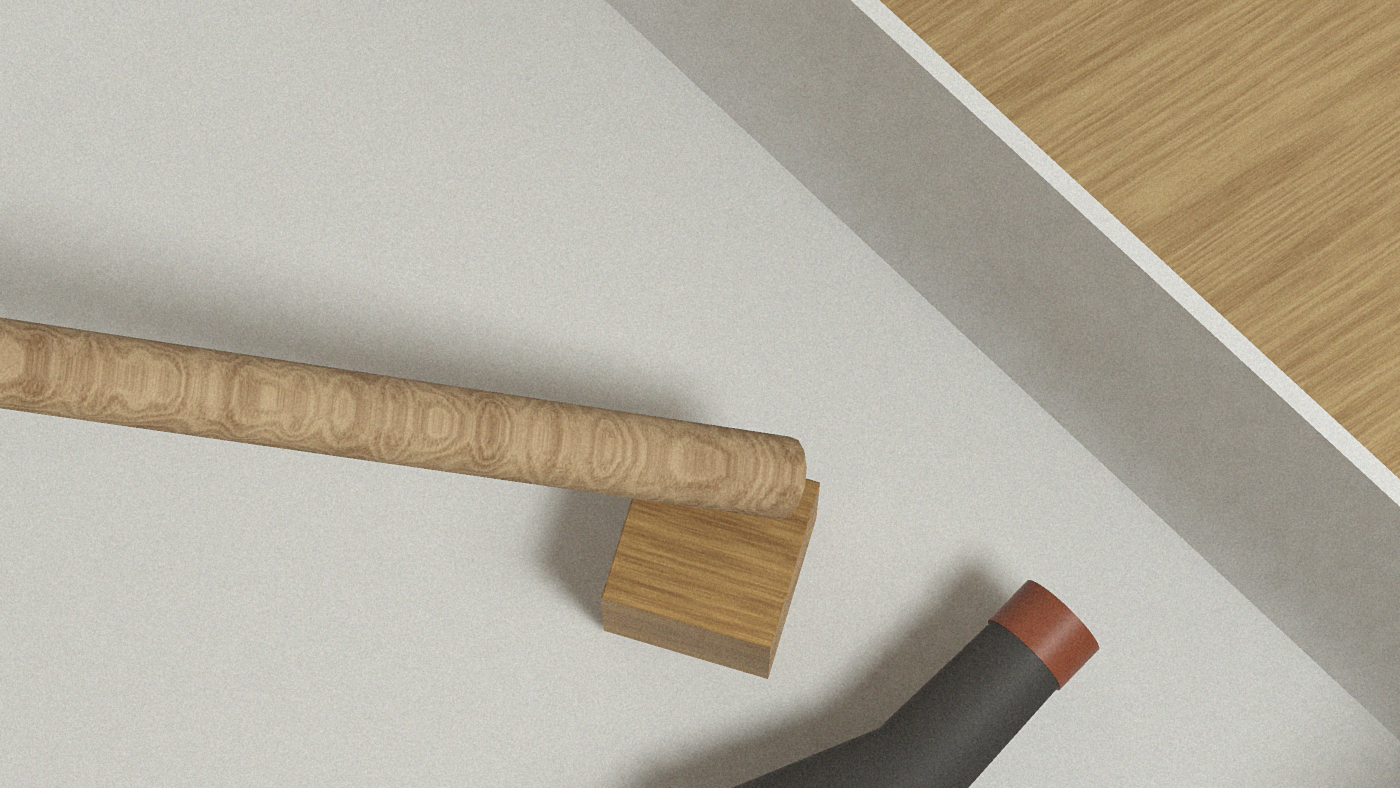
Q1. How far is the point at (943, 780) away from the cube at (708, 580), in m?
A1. 0.09 meters.

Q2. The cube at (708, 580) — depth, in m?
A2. 1.55 meters.

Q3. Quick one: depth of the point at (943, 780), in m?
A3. 1.54 meters.

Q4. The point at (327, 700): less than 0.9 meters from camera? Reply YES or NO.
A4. NO.

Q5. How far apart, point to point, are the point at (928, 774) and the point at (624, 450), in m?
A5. 0.13 meters.

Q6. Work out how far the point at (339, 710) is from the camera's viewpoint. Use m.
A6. 1.59 meters.

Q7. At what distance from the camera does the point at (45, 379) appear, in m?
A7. 1.42 meters.

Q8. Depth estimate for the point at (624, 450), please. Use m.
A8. 1.51 meters.

